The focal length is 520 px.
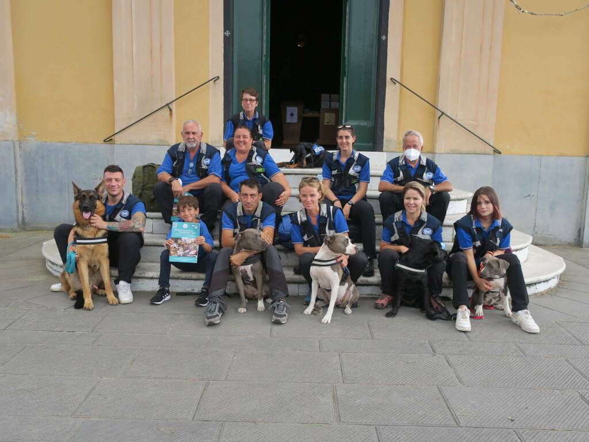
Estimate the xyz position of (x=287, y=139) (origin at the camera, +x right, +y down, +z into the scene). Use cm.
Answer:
(-16, -184, 1170)

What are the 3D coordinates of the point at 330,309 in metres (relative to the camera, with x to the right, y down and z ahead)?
(0.33, 0.80, 4.70)

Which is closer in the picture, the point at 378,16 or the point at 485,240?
the point at 485,240

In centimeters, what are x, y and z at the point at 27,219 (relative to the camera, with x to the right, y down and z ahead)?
(-448, -2, 867)

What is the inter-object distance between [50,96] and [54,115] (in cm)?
30

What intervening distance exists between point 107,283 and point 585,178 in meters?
7.59

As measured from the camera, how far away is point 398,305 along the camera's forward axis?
4992mm

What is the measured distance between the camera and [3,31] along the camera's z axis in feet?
26.8

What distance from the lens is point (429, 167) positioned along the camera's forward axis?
589cm

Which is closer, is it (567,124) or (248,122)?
(248,122)

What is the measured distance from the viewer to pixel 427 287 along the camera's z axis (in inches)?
195

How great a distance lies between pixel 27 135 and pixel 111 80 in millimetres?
1684

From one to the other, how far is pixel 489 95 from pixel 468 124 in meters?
0.55

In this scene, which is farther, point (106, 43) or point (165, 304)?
point (106, 43)

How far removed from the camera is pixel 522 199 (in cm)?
859

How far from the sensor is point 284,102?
1270 cm

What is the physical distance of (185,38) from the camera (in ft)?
27.0

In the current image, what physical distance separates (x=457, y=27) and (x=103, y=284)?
648 cm

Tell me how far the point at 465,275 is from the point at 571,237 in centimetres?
489

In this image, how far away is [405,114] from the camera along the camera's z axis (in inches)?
333

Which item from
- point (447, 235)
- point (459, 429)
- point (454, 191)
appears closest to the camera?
point (459, 429)

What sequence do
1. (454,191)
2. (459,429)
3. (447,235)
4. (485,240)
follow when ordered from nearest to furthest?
(459,429) < (485,240) < (447,235) < (454,191)

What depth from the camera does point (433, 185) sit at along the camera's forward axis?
5.89m
